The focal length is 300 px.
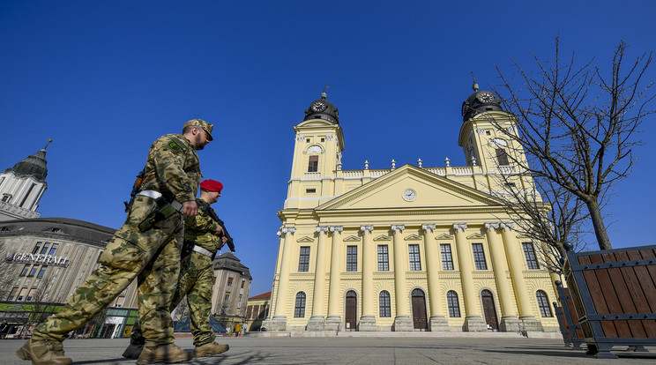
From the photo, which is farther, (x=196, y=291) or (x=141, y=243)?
(x=196, y=291)

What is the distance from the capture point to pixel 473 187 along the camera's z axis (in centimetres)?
2523

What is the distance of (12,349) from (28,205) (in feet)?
248

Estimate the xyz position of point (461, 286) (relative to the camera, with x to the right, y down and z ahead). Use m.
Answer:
(9.43, 7.38, 20.84)

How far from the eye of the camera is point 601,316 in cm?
347

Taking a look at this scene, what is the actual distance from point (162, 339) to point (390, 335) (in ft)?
60.0

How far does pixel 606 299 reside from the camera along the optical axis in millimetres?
3541

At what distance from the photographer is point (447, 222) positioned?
74.8ft

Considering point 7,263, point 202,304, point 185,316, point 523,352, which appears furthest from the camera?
point 185,316

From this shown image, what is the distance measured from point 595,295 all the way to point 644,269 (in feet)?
1.92

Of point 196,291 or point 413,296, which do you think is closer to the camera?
point 196,291

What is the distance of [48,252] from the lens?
33719 millimetres

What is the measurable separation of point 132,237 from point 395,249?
2160cm

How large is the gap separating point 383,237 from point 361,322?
6420 millimetres

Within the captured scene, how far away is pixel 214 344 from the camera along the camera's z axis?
321 cm

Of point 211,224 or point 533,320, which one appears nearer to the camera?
point 211,224

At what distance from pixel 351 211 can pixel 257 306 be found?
3970cm

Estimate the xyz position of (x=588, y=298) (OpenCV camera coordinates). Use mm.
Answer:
(3190, 1420, 3613)

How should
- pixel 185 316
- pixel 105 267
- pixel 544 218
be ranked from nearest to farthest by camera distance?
pixel 105 267
pixel 544 218
pixel 185 316

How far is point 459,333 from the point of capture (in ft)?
57.7

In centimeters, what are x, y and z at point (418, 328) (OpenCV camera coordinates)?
(617, 996, 2014)

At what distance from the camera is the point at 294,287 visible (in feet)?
73.5

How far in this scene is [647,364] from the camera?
2455 mm
